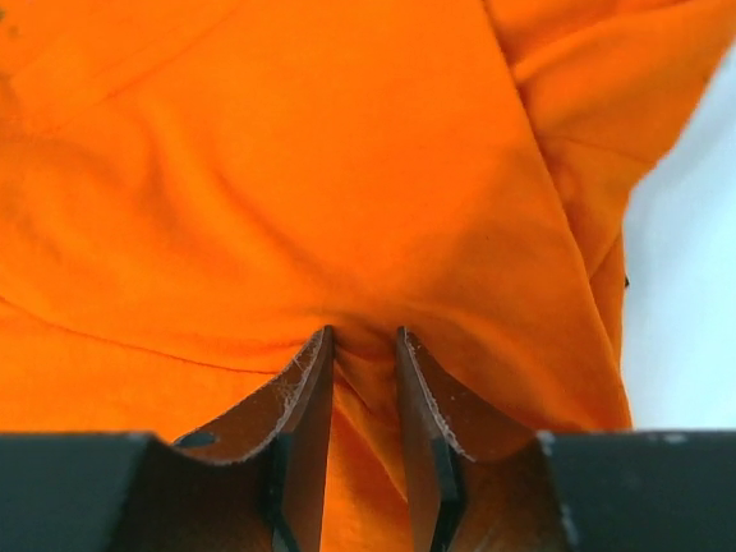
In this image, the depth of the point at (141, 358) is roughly sixteen centimetres.
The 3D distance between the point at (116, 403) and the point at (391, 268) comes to ten centimetres.
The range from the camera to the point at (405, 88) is fourteen centimetres.
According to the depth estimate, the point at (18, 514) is three centimetres from the camera.
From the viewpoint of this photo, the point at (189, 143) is fifteen centimetres away.
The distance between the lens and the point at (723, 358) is fifteen centimetres.
